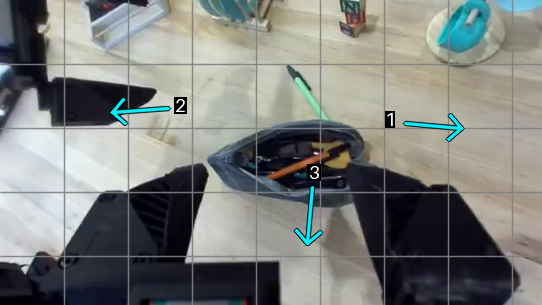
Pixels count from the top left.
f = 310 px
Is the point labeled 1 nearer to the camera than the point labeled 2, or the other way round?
The point labeled 2.

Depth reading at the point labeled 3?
Approximately 453 mm.

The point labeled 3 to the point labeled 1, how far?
Approximately 268 mm.

